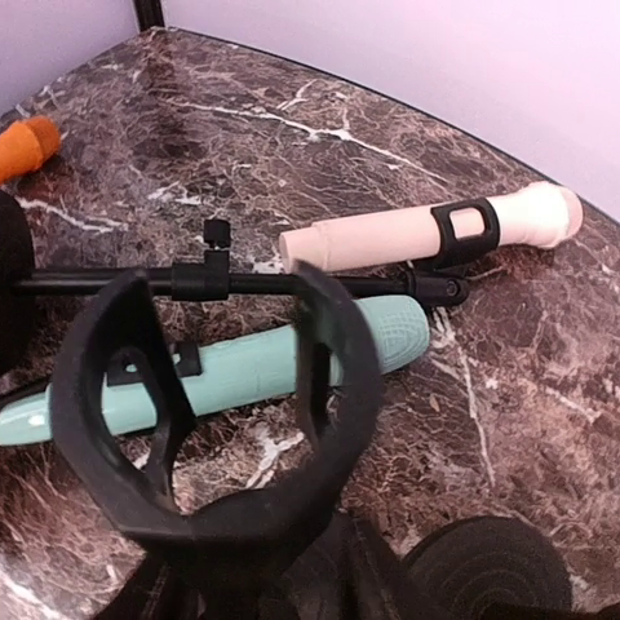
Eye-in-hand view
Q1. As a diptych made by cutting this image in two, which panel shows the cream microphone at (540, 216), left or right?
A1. right

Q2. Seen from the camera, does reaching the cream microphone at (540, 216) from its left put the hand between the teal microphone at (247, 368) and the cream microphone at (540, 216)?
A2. yes

